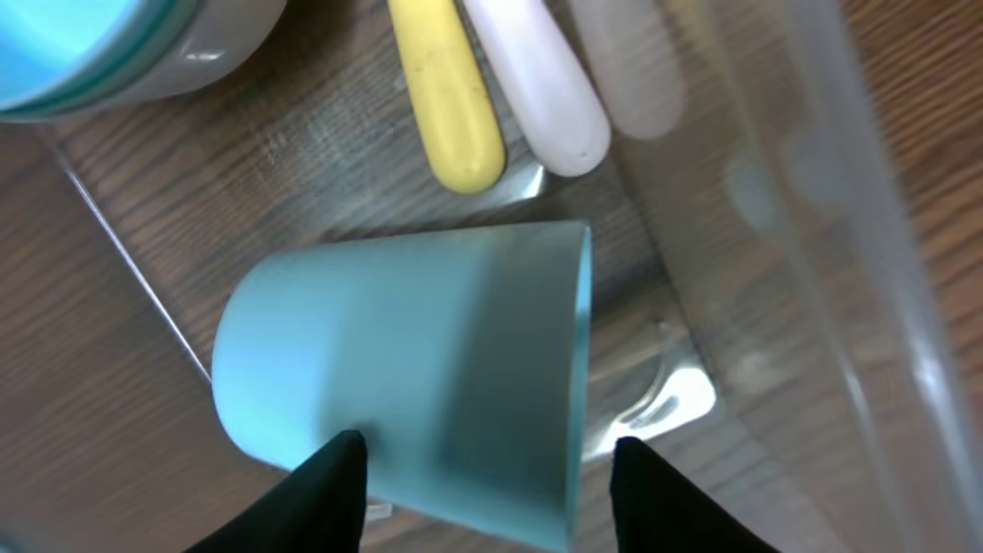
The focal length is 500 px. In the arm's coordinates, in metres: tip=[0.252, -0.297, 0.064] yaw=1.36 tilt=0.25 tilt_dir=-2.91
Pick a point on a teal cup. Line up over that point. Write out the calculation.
Teal cup: pixel (407, 338)
Spot straight below the gripper: (488, 454)
Gap right in the image ≈ -0.019 m
Gap up in the image ≈ 0.018 m
Image right, in the arm's axes = (cos(yaw), sin(yaw)) = (cos(1.36), sin(1.36)) = (0.209, 0.978)
Image up, in the arm's axes = (-sin(yaw), cos(yaw)) = (-0.978, 0.209)
Move = gap right × image right + gap up × image up = -0.019 × (0.209, 0.978) + 0.018 × (-0.978, 0.209) = (-0.022, -0.015) m
Target = tip + move = (0.252, -0.297) + (-0.022, -0.015) = (0.230, -0.312) m
Distance to move = √((-0.022)² + (-0.015)²) = 0.027 m
Lined up before the move (within 0.02 m)? 0.027 ≥ 0.02, so no
